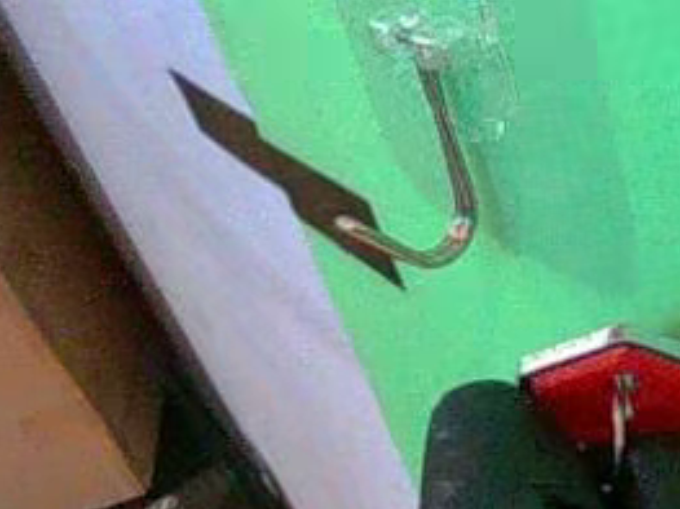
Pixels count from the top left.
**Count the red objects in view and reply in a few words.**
One red object

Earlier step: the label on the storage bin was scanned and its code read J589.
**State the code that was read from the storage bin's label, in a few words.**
J589

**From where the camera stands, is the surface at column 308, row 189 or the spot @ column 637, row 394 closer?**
Should be the spot @ column 637, row 394.

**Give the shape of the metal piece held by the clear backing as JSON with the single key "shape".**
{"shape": "J-shaped"}

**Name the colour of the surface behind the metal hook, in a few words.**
Bright green

